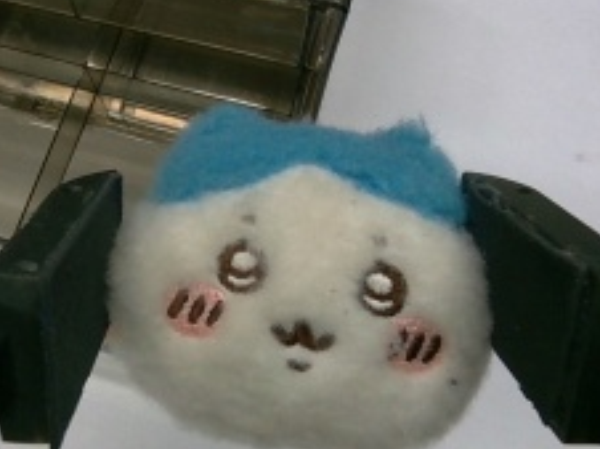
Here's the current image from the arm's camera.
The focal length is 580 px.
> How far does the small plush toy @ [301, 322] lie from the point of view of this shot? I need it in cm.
6.8 cm or so.
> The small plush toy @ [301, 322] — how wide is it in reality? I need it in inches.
Around 1.9 in across.
